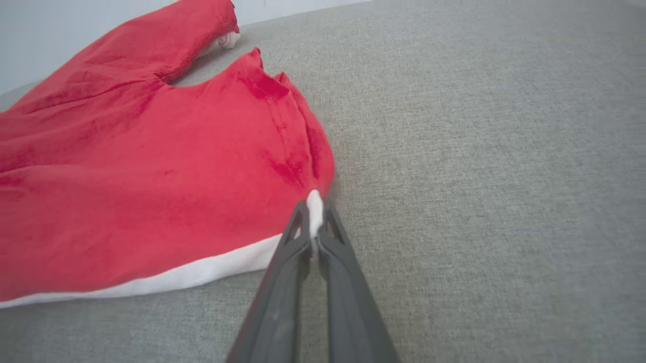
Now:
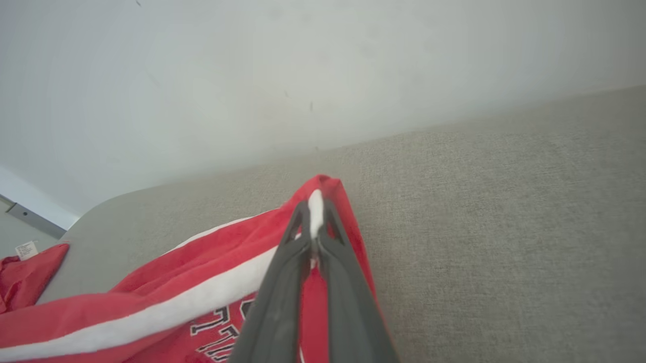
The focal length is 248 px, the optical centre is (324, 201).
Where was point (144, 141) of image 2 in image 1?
[77, 18]
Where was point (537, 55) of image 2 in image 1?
out of view
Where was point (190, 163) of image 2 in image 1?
hidden
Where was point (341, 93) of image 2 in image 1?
out of view
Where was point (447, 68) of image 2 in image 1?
out of view
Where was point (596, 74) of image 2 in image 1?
out of view
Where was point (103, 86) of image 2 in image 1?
out of view
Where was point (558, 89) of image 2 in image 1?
out of view
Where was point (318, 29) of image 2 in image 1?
out of view
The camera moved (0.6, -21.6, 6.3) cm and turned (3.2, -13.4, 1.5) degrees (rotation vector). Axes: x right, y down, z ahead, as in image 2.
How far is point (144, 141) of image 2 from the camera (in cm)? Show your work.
Match in image 1: (77, 18)
Lens distortion: too large to triangulate
Depth ≈ 56.9 cm
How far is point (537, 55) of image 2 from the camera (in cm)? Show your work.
Match in image 1: out of view, so can't triangulate
Depth ≈ 32.8 cm
